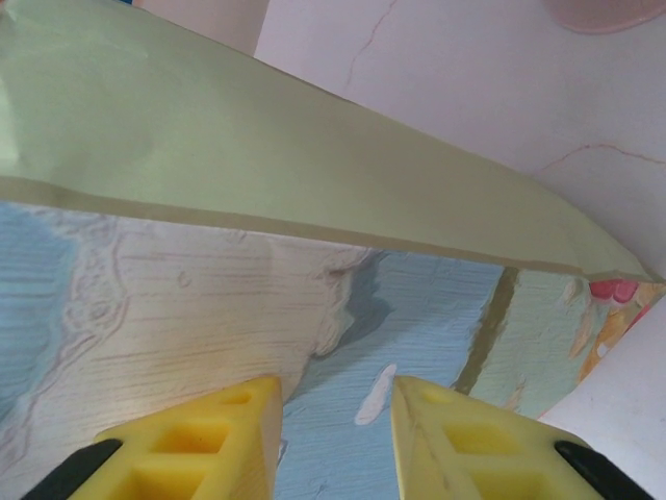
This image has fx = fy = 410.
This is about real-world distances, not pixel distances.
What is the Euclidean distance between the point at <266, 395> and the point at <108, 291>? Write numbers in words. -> Four centimetres.
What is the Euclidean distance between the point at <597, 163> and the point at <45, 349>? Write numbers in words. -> Twenty-seven centimetres.
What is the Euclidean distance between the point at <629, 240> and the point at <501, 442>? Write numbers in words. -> Twenty-one centimetres.
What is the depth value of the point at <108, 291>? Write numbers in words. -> Six centimetres.
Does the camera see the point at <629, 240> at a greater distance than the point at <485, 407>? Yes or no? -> Yes.
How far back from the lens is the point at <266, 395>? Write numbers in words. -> Eight centimetres.
